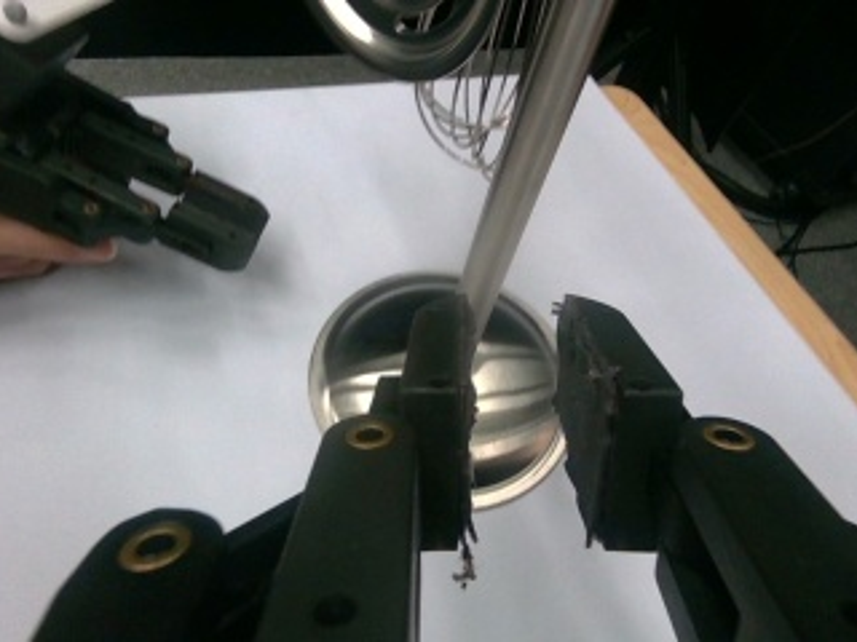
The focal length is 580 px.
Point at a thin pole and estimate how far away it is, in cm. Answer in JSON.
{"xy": [528, 161], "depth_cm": 19.3}
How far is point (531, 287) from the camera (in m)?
0.375
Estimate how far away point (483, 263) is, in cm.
23.4
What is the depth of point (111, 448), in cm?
26.7
